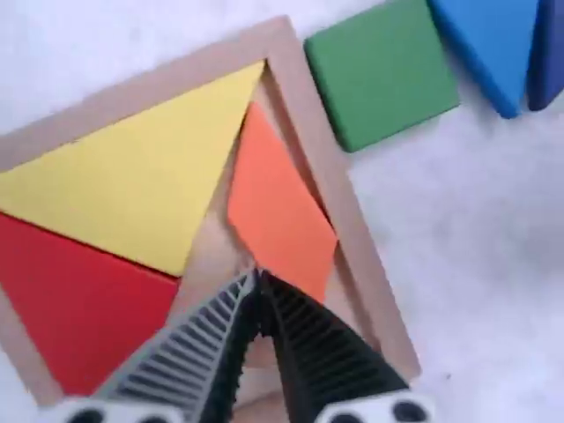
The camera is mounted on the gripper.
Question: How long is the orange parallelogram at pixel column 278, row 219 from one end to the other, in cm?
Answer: Probably 5 centimeters.

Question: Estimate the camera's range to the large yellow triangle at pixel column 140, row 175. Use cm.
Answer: Maybe 11 centimeters.

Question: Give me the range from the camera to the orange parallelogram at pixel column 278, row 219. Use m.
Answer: That's 0.12 meters.

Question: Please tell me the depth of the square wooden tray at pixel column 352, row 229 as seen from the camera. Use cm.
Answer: About 12 centimeters.

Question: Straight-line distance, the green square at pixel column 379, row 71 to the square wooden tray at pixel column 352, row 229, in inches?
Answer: Around 2 inches.

